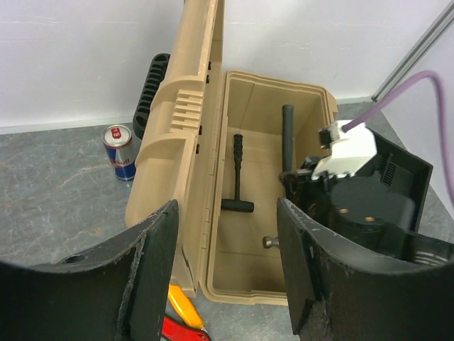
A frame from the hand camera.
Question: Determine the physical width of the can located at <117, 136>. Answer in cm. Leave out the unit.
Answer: 4.7

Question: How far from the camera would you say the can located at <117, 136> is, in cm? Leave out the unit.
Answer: 50.3

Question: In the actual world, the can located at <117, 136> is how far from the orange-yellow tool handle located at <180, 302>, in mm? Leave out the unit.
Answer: 315

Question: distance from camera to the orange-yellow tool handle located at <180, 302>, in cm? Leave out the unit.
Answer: 48.5

